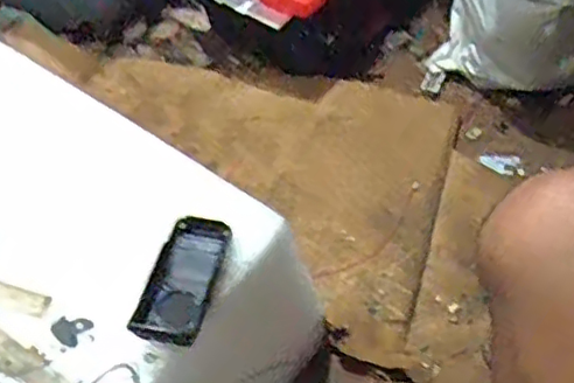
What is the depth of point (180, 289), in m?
0.586
